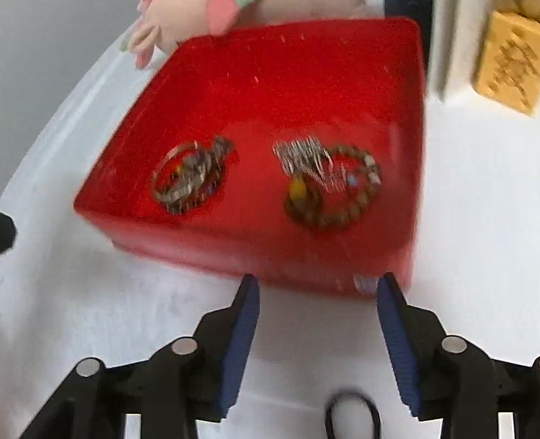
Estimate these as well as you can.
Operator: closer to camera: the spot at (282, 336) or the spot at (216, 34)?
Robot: Comparing the spot at (282, 336) and the spot at (216, 34), the smaller distance from the camera belongs to the spot at (282, 336).
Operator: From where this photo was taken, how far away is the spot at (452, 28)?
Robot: Along the camera's viewing axis, the spot at (452, 28) is 210 millimeters out.
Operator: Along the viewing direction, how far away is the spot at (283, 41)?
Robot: The scene depth at the spot at (283, 41) is 304 millimeters.
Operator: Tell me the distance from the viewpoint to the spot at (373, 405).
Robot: The camera is separated from the spot at (373, 405) by 167 millimeters.
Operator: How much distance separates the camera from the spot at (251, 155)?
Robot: The depth of the spot at (251, 155) is 299 millimeters.
